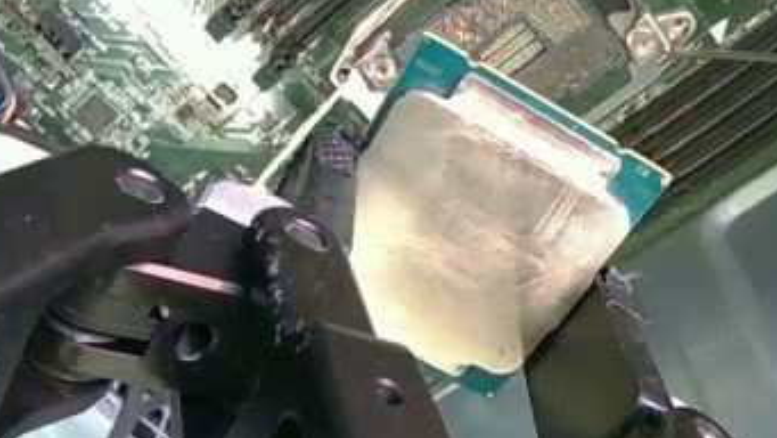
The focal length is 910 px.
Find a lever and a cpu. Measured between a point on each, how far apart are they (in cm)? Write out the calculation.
Lever: pixel (771, 55), depth: about 29.0 cm
Cpu: pixel (486, 215), depth: about 14.0 cm
Difference in the image plane: about 12.5 cm
Depth difference = 29.0 - 14.0 = 15.0 cm
Distance = sqrt(difference in the image plane^2 + depth difference^2) = sqrt(12.5^2 + 15.0^2) = 19.5 cm
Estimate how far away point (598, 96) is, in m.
0.298
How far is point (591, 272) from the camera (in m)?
0.145
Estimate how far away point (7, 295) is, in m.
0.080
